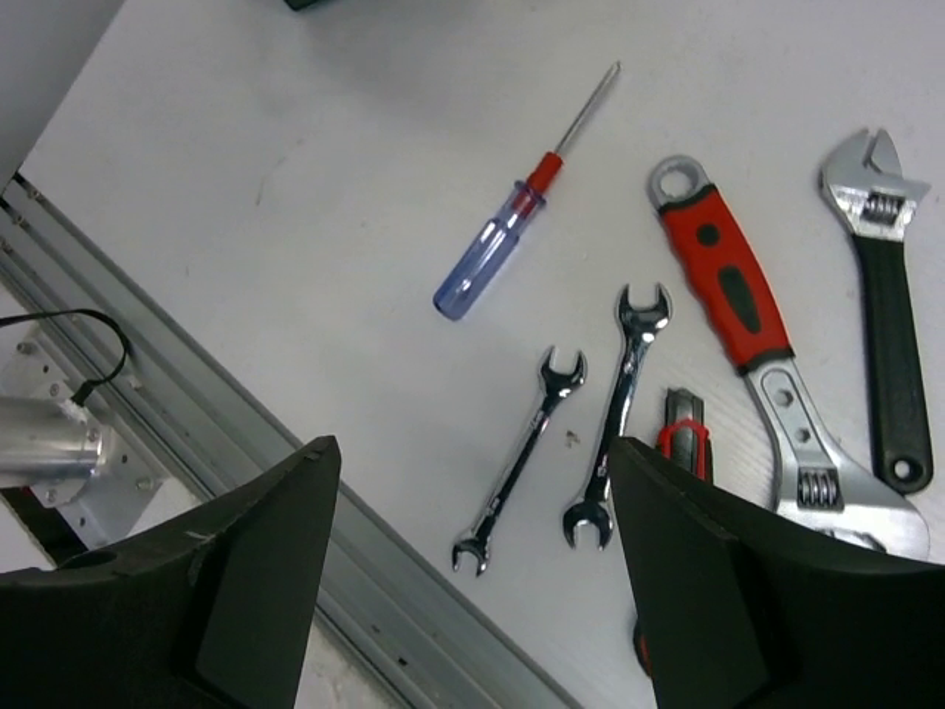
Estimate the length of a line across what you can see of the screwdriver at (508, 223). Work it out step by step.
Actual span ≈ 17.5 cm
Edges: (442, 314), (606, 92)
Span in the image = √((606 - 442)² + (314 - 92)²) = 276 px
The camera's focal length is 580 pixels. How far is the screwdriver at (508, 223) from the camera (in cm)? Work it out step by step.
Distance = focal length · actual span / span in the image = 580 · 17.5 / 276 = 36.8 cm
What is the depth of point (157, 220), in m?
0.472
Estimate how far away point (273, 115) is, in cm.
44.9
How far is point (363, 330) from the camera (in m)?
0.395
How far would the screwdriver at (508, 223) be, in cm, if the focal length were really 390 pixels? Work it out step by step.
Distance = focal length · actual span / span in the image = 390 · 17.5 / 276 = 24.7 cm
